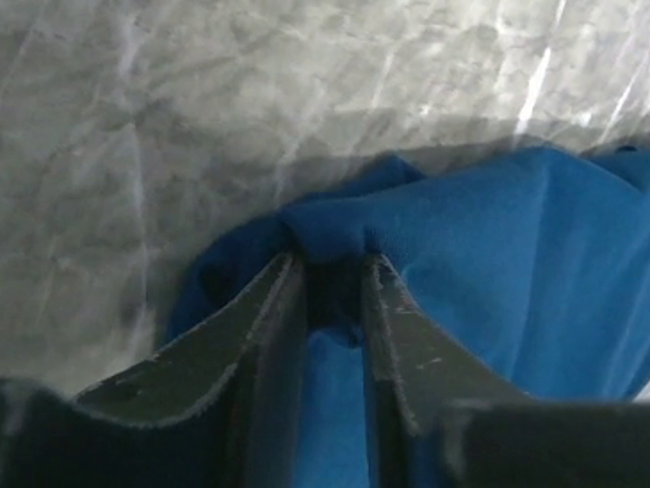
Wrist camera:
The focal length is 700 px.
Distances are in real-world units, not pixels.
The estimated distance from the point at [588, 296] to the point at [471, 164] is 8.3 centimeters.
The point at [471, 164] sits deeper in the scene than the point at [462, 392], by 12.4 centimeters.
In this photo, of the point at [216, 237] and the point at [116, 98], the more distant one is the point at [216, 237].
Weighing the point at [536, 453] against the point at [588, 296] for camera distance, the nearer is the point at [536, 453].
